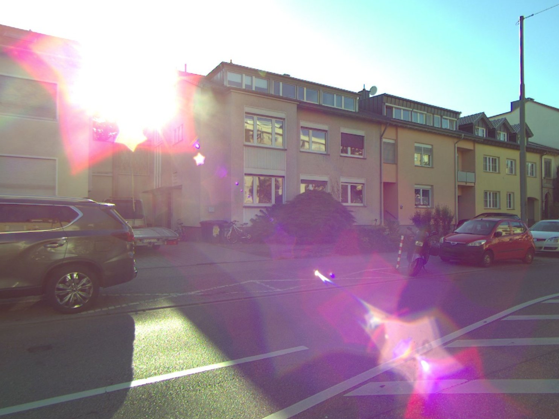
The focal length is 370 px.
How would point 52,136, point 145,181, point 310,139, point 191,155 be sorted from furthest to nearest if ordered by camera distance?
point 145,181 → point 310,139 → point 191,155 → point 52,136

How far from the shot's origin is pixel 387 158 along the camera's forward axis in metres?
26.9

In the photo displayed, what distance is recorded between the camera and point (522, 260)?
43.3 feet

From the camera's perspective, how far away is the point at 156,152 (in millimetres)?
24664

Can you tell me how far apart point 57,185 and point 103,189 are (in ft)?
38.4

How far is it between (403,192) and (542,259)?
13862 millimetres

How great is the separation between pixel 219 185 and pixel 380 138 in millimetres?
12711

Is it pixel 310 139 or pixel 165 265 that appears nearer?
pixel 165 265

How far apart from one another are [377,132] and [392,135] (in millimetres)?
1573

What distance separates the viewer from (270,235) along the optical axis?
18.5 m

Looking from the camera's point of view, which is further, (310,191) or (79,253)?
(310,191)

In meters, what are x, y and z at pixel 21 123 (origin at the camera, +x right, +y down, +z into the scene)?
(-10.60, -3.40, 14.70)

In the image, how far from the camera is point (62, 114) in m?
15.5

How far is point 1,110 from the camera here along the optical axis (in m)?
14.4

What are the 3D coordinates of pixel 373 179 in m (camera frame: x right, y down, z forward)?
(6.48, -1.99, 25.93)

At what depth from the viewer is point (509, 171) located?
35.6 meters

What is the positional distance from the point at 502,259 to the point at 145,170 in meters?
24.0

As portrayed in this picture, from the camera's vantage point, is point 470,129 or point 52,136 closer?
point 52,136

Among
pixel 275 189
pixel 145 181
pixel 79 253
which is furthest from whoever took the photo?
pixel 145 181

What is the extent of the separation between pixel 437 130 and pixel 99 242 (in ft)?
93.4

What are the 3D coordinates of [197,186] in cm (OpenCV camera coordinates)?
(-422, -111, 1890)

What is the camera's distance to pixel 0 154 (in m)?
14.4

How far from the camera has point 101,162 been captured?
1048 inches
